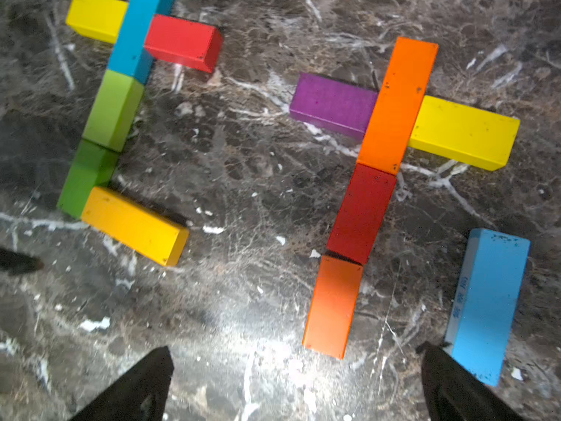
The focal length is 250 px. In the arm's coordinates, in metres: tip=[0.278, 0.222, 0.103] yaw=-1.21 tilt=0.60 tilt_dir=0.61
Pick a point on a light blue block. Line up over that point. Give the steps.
Light blue block: at (487, 301)
Spot straight below the gripper: (312, 309)
Error right in the image ~ 0.110 m
Error up in the image ~ 0.010 m
Image right, in the arm's axes = (cos(yaw), sin(yaw)) = (cos(-1.21), sin(-1.21)) = (0.353, -0.936)
Image up, in the arm's axes = (-sin(yaw), cos(yaw)) = (0.936, 0.353)
Move = error right * image right + error up * image up = 0.110 * (0.353, -0.936) + 0.010 * (0.936, 0.353) = (0.048, -0.099) m
Goal = tip + move = (0.278, 0.222) + (0.048, -0.099) = (0.326, 0.123) m
Distance to move = sqrt(0.048**2 + (-0.099)**2) = 0.110 m
Lined up to begin with (within 0.02 m)? 0.110 >= 0.02, so no
